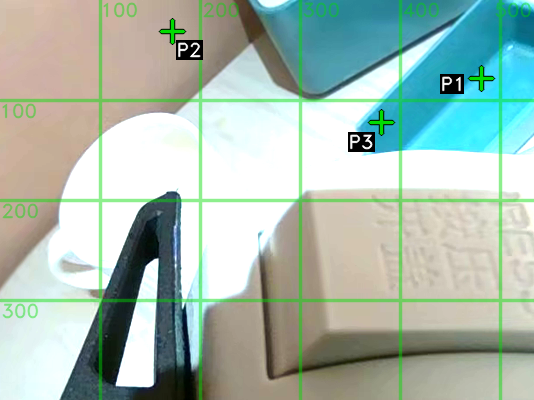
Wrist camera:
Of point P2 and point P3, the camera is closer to point P3.
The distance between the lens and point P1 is 0.37 metres.
